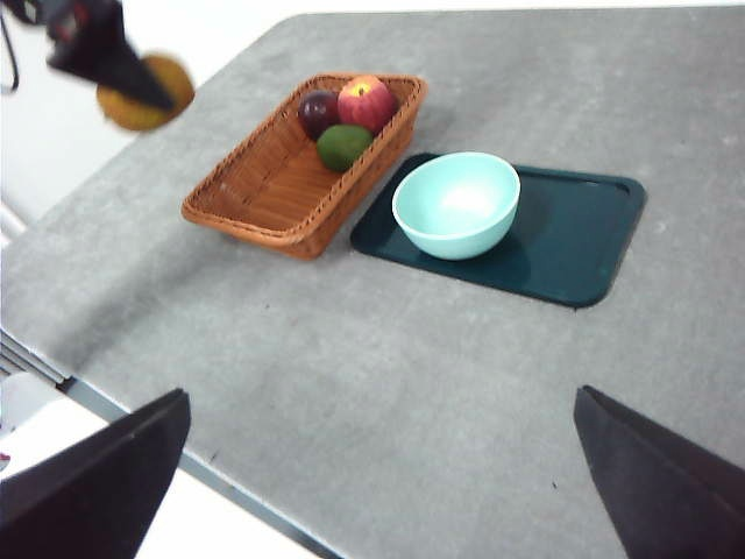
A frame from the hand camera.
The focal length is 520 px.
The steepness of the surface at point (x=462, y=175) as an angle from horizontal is 62°.
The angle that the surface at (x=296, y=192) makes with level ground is 1°.
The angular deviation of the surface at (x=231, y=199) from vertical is 15°.
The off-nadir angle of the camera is 44°.
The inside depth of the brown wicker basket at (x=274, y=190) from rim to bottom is 55 millimeters.
